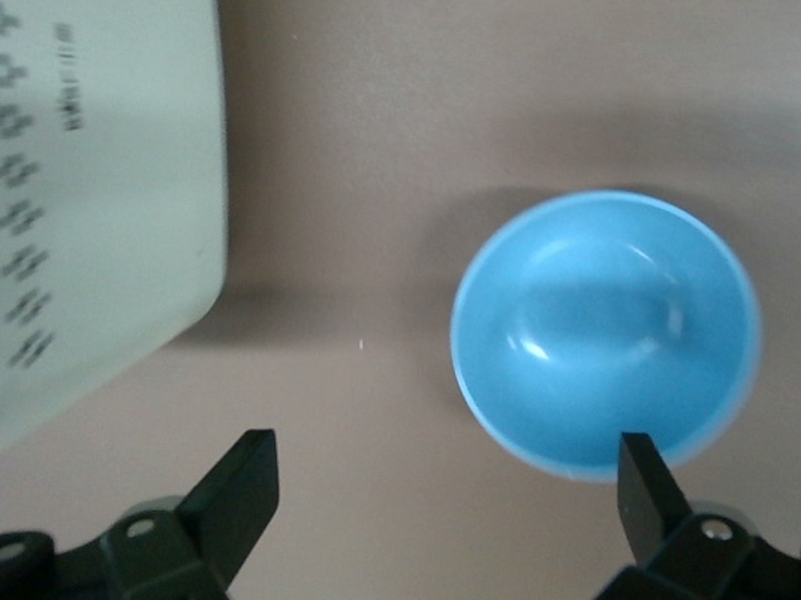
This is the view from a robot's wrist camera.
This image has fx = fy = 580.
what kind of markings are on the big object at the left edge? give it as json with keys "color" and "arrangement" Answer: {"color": "dark grey", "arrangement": "a column of repeated small clusters, with a short line of print beside the upper ones"}
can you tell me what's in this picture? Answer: a shiny blue bowl sits at the right, part of a pale object with dark markings is at the upper left, and two black gripper fingers reach in from the bottom.
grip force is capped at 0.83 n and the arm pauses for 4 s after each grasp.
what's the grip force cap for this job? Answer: 0.83 n
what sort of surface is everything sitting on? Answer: it's a plain, smooth beige-brown surface with soft shadows across it.
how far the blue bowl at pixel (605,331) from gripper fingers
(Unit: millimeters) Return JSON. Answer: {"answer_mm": 152}
